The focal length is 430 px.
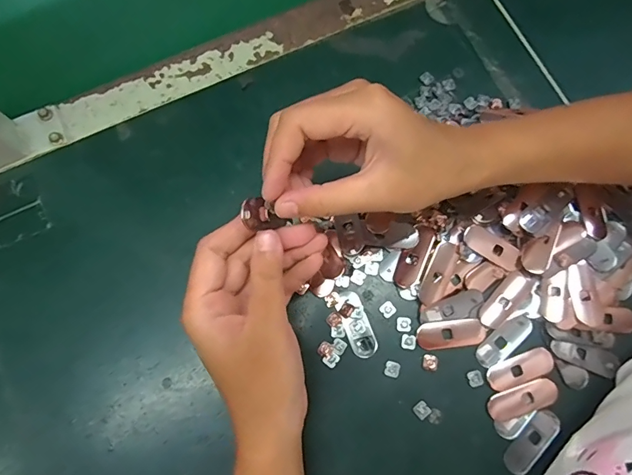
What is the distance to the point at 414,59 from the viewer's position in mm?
372

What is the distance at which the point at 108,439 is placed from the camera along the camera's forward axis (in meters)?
0.30

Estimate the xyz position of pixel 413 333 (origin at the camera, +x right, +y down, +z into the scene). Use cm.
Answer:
(7.1, 7.0, 31.6)

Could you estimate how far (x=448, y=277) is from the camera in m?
0.33

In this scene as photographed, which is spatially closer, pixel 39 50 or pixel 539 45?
pixel 539 45

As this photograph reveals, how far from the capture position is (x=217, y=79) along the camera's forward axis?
36.9cm

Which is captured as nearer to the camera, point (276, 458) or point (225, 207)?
point (276, 458)

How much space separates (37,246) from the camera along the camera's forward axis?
33.0 centimetres

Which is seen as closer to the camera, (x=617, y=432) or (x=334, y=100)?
(x=334, y=100)

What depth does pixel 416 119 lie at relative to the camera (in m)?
0.23

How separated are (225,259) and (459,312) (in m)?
0.18

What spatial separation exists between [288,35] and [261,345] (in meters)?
0.28

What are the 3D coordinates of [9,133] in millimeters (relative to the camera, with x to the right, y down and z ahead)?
(-239, -81, 338)

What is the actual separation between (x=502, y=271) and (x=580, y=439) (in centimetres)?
11.7

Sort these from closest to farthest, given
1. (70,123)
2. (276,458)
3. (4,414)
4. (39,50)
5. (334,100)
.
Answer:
1. (334,100)
2. (276,458)
3. (4,414)
4. (70,123)
5. (39,50)

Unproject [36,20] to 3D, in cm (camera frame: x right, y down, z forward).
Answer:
(-26.3, -20.4, 40.8)

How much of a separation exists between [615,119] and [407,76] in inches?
6.24

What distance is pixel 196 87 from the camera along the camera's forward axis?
0.37m

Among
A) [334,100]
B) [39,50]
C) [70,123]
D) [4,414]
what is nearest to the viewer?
[334,100]

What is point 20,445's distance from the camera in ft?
0.98

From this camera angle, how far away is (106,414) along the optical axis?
0.996ft

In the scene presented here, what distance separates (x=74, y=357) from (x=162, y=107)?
206 millimetres

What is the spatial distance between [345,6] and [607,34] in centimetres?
24.1
